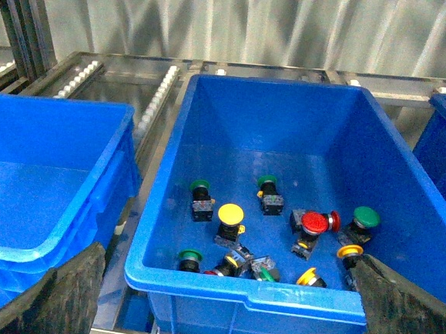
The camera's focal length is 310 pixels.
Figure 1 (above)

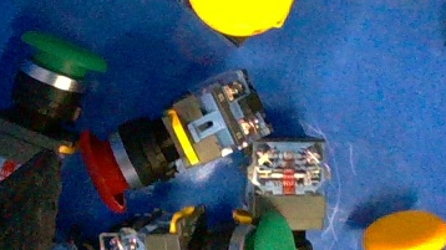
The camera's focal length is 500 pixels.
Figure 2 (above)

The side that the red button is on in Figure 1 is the right.
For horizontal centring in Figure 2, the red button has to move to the right.
